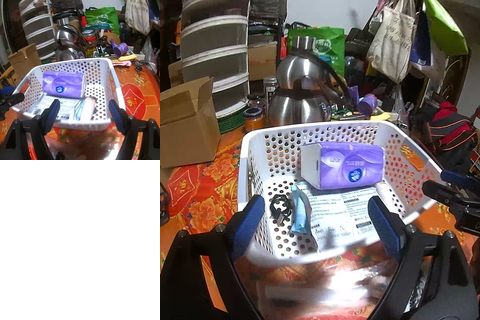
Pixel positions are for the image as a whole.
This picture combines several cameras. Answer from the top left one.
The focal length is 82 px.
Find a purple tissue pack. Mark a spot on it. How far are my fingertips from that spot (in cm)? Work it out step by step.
Where the fingertips would meet: pixel (84, 101), depth ≈ 12.9 cm
Purple tissue pack: pixel (62, 85), depth ≈ 21.7 cm
Ahead = object depth - fingertip depth = 21.7 - 12.9 = 8.8 cm
Right of the fingertips ≈ -5.9 cm
Down from the fingertips ≈ -1.7 cm
Distance = sqrt(ahead^2 + right^2 + down^2) = sqrt(8.8^2 + (-5.9)^2 + (-1.7)^2) = 10.7 cm
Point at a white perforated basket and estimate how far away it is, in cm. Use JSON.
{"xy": [115, 83], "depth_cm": 16.2}
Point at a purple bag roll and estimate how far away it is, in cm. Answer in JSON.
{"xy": [120, 49], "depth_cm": 41.5}
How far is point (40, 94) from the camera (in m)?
0.321
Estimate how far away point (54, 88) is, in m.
0.219
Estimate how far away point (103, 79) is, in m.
0.296
